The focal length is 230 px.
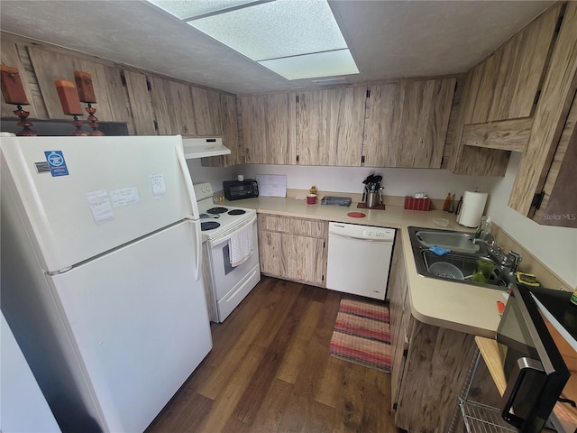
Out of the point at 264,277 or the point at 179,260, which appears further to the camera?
the point at 264,277

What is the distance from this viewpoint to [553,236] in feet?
3.71

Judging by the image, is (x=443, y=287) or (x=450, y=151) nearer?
(x=443, y=287)

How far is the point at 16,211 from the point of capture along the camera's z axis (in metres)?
0.80

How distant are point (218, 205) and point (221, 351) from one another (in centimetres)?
150

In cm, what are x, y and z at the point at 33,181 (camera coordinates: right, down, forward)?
(-87, -12, 79)

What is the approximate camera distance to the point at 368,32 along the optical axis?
107cm

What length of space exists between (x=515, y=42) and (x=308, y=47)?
97 centimetres

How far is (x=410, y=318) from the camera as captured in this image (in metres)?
1.15

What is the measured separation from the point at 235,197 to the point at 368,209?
5.14ft

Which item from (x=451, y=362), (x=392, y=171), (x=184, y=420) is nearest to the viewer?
(x=451, y=362)

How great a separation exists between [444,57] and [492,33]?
0.35m

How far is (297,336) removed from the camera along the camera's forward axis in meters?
2.01

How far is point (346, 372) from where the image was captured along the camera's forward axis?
5.61 feet

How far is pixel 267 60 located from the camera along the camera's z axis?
4.83ft

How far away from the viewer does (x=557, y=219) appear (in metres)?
0.75

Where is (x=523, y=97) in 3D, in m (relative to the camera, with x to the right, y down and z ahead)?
(0.96, -0.49, 0.94)

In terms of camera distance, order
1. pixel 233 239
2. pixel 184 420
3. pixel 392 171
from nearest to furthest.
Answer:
1. pixel 184 420
2. pixel 233 239
3. pixel 392 171

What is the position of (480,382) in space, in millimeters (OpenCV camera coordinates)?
(881, 765, 1055)

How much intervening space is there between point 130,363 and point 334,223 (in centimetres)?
177

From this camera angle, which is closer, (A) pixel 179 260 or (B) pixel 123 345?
(B) pixel 123 345

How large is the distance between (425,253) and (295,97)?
1.85m

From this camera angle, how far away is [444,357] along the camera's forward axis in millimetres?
1092
